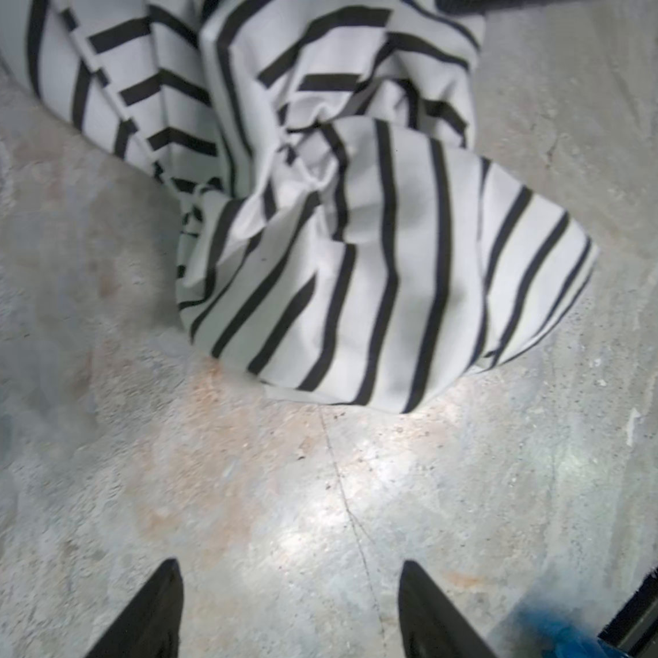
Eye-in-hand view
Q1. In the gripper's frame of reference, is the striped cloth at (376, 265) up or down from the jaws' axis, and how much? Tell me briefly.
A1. It's 5.2 cm up in the gripper's frame.

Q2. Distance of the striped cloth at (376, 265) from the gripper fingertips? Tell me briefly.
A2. 9.6 cm away.

